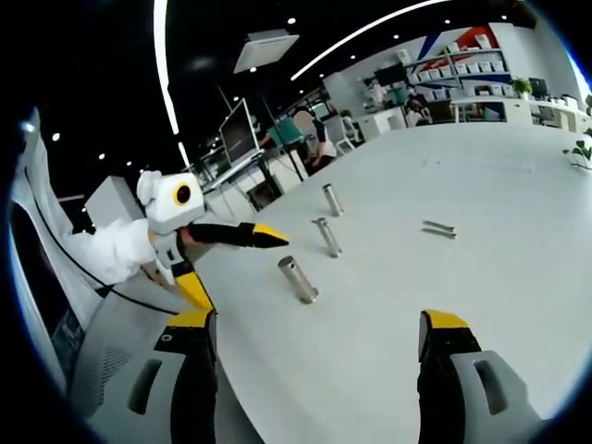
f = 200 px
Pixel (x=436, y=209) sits 0.3 m from the camera.
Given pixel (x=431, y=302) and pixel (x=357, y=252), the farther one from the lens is pixel (x=357, y=252).
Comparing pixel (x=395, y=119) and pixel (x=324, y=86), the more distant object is pixel (x=324, y=86).
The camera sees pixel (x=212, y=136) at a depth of 4.0 m.
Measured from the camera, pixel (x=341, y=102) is 4.5 m away.
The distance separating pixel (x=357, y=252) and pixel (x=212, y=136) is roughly 5.0 m.
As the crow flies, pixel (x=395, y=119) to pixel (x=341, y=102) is 2.0 m.
